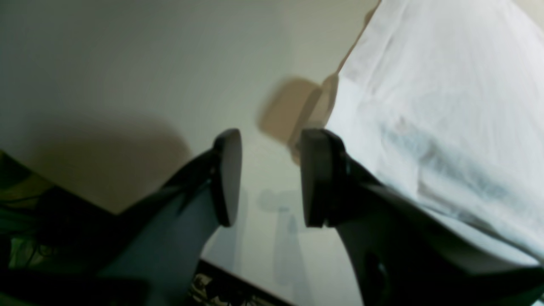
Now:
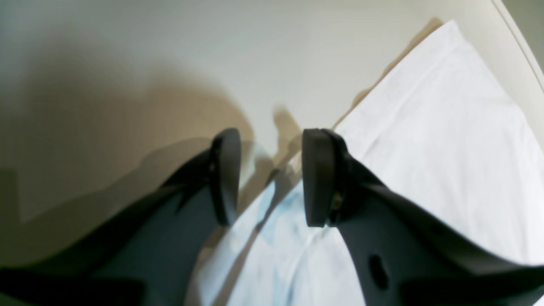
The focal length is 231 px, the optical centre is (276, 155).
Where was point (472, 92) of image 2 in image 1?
out of view
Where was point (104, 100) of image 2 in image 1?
[222, 51]
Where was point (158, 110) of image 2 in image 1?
[249, 49]
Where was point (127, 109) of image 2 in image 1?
[234, 52]
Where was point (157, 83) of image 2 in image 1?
[243, 35]
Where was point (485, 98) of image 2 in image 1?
out of view
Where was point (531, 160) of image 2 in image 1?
[527, 16]
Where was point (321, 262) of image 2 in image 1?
[372, 111]
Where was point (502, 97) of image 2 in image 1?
out of view
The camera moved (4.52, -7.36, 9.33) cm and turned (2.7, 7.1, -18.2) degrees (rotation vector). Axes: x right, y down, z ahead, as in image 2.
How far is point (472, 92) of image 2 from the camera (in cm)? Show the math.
Same point in image 1: out of view, so can't triangulate
Depth by eye ≈ 26.3 cm
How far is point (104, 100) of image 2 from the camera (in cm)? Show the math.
Same point in image 1: (222, 51)
Lens distortion: small
Corrected for the turn = (222, 51) rotated by (-2.7, -7.1, 18.2) degrees = (227, 45)
Disparity in x = 227 - 104 = 123 px
Pixels from centre = 227 - 276 = -49 px
Depth = (focal length · move right - pixels from centre · move ahead) / disparity = (231 · 4.52 - (-49) · 9.33) / 123 = (1044.12 - (-457.17)) / 123 = 1501.29 / 123 = 12.2 cm
